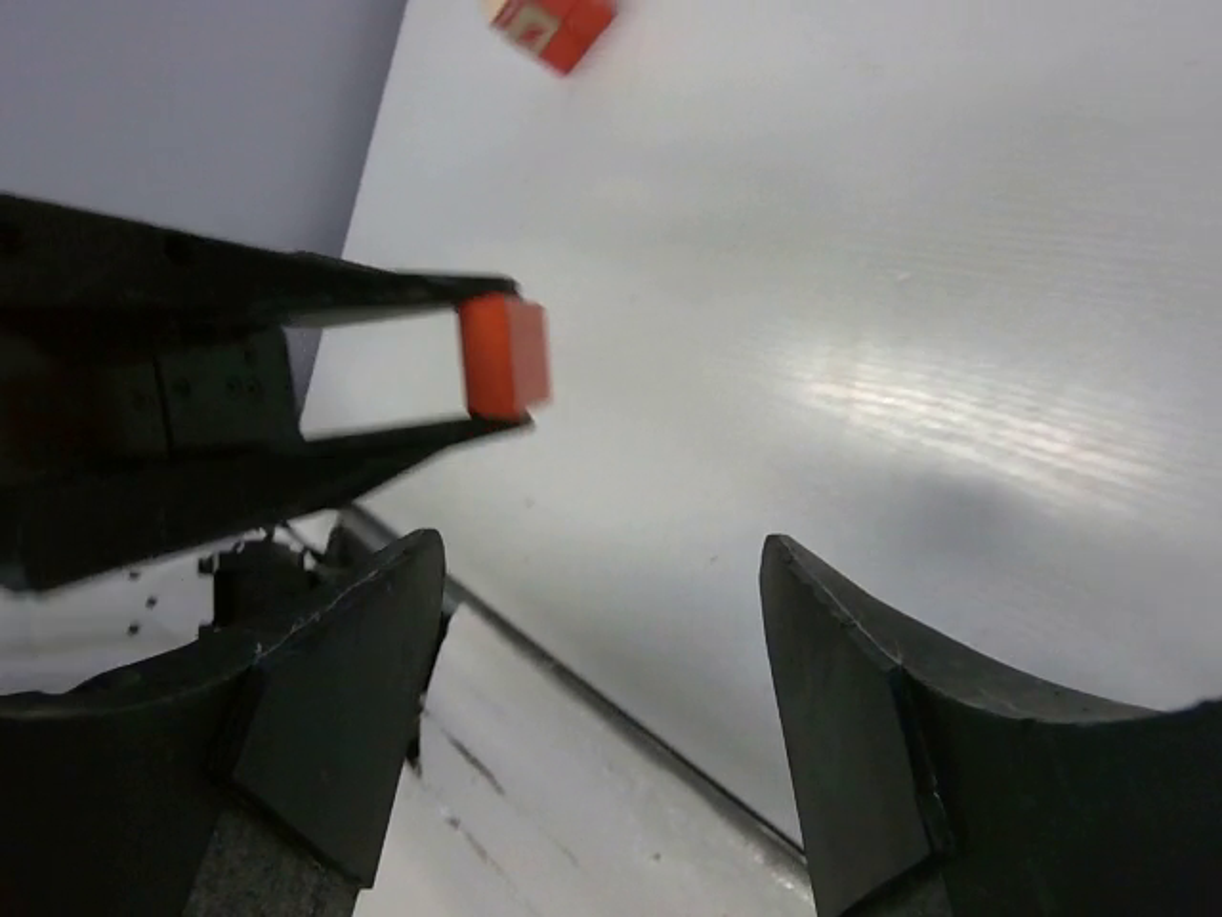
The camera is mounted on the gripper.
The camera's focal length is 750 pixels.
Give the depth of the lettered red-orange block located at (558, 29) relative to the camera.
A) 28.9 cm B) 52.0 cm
B)
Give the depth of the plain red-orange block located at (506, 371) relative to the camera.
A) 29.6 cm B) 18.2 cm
B)
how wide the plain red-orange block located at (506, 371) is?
2.1 cm
